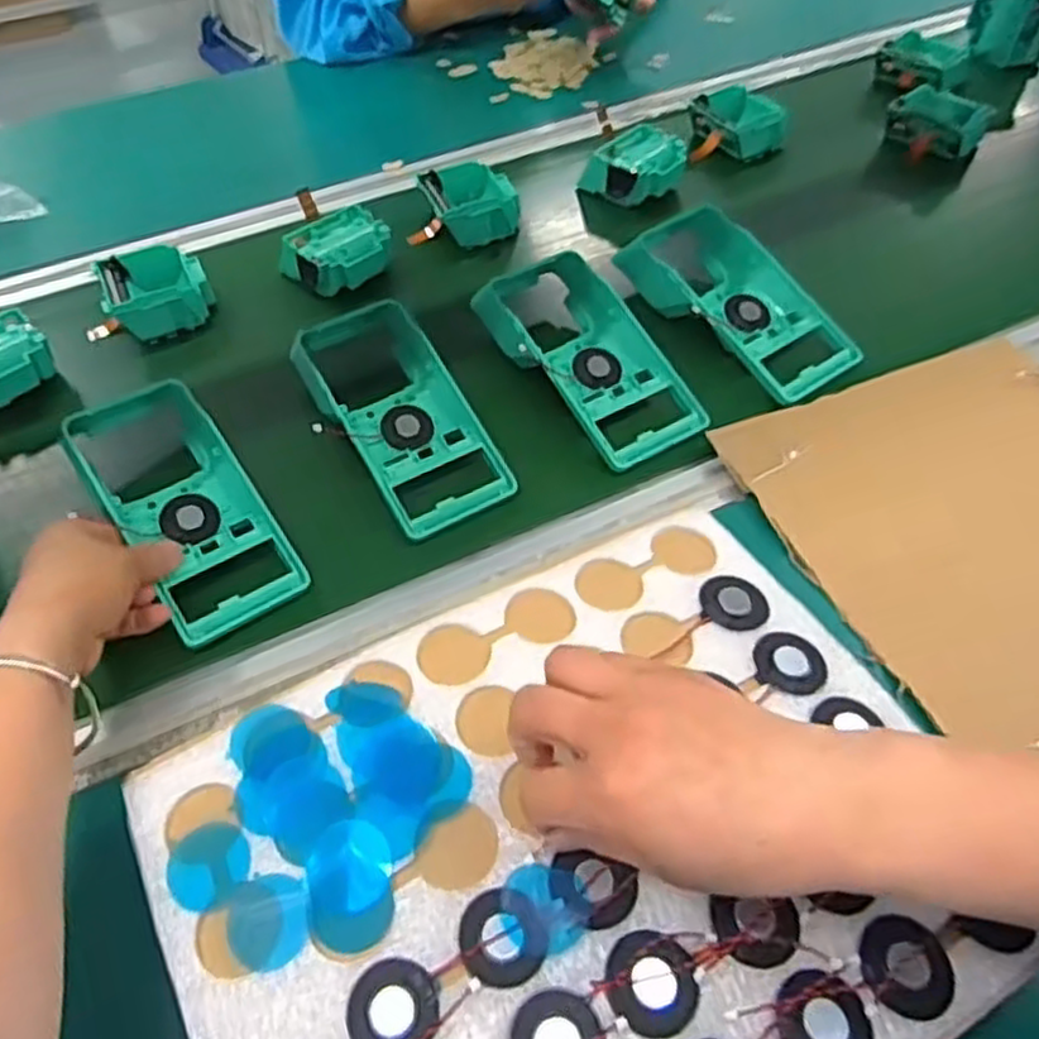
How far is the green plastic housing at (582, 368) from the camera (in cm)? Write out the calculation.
Edge pixels: (514, 273), (673, 450)
Actual size: about 16.6 cm
Size in the image = sqrt((673 - 514)^2 + (450 - 273)^2) = 238 px
Focal length: about 860 px
Distance = focal length * actual size / size in the image = 860 * 16.6 / 238 = 60.0 cm
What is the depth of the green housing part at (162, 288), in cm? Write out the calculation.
Edge pixels: (100, 294), (214, 294)
Actual size: about 9.0 cm
Size in the image = 214 - 100 = 114 px
Distance = focal length * actual size / size in the image = 860 * 9.0 / 114 = 67.9 cm
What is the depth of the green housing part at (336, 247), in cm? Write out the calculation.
Edge pixels: (280, 252), (392, 252)
Actual size: about 9.2 cm
Size in the image = 392 - 280 = 112 px
Distance = focal length * actual size / size in the image = 860 * 9.2 / 112 = 70.6 cm
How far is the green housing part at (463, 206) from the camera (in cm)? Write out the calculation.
Edge pixels: (425, 200), (520, 200)
Actual size: about 8.2 cm
Size in the image = 520 - 425 = 95 px
Distance = focal length * actual size / size in the image = 860 * 8.2 / 95 = 74.2 cm
